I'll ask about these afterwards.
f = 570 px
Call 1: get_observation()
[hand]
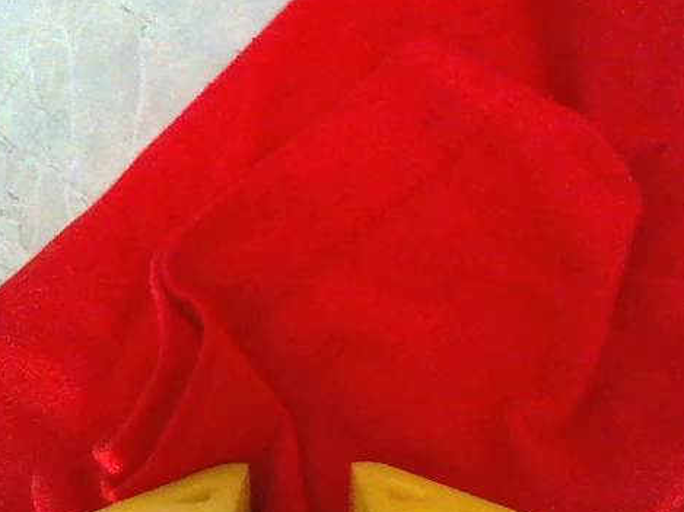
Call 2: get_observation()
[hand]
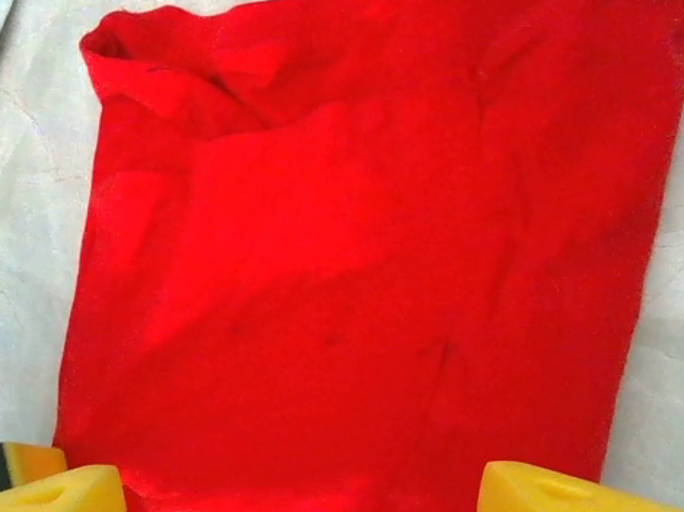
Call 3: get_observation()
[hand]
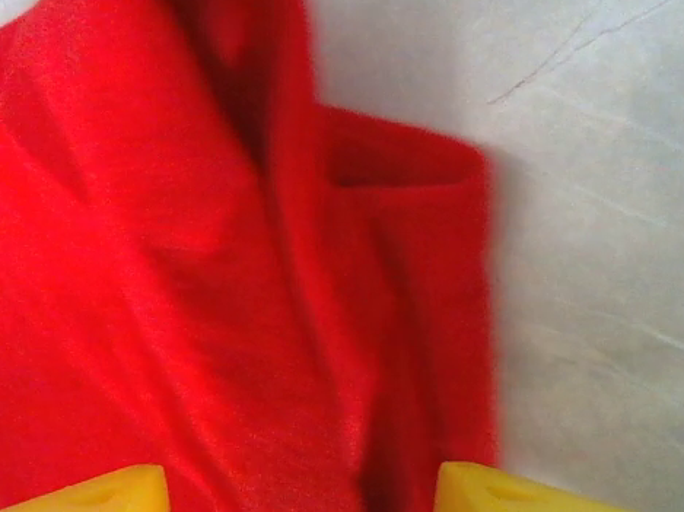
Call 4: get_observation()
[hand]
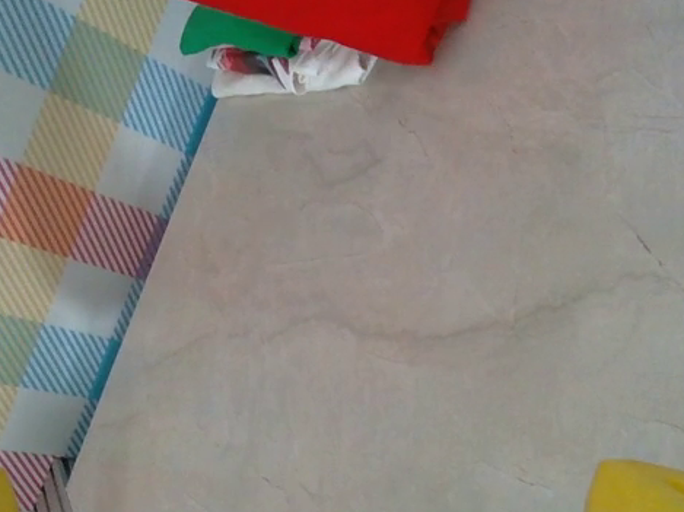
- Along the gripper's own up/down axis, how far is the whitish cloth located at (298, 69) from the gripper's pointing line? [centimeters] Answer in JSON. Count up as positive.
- {"up_cm": 2.1}
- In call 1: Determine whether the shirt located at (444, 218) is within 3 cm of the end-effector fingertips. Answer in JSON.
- {"answer": false}
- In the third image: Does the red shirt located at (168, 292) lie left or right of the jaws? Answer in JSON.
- {"answer": "left"}
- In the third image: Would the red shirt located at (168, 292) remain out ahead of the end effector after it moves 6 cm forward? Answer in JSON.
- {"answer": false}
